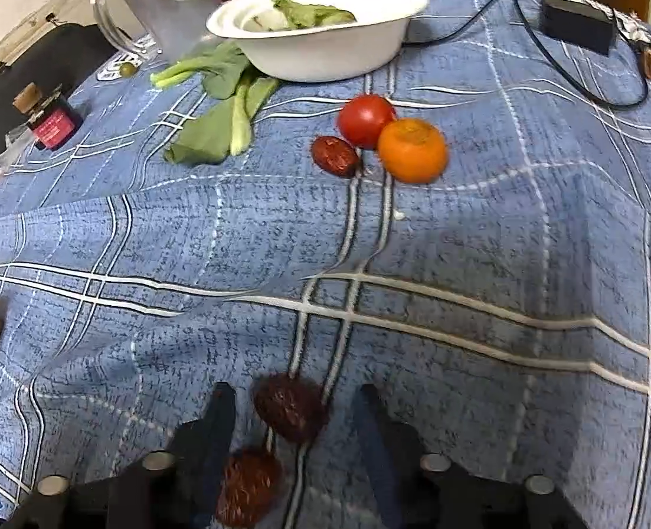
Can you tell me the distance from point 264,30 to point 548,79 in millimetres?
207

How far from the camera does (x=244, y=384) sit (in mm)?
134

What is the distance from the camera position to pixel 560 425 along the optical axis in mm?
90

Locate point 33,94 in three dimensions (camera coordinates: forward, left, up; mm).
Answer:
(277, 321, 206)

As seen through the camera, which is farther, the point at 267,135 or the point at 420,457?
the point at 267,135

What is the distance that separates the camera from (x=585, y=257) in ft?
0.35

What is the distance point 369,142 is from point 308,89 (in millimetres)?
86

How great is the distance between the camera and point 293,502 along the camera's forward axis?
107 millimetres

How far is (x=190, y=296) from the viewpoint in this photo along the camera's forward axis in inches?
6.42

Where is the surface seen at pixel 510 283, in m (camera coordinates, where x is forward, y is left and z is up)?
(0.123, -0.069, -0.006)

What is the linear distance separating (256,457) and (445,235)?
0.358 feet

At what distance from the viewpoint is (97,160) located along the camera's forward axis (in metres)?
0.27

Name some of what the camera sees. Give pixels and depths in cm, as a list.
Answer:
- blue cloth (475, 257): 12.9 cm
- tomato (366, 119): 17.1 cm

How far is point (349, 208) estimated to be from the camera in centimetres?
16.5

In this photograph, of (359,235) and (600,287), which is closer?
(600,287)

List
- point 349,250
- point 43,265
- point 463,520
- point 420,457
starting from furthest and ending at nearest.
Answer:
1. point 43,265
2. point 349,250
3. point 420,457
4. point 463,520

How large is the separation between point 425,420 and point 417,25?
0.30 meters

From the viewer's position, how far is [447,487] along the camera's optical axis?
6.4 cm
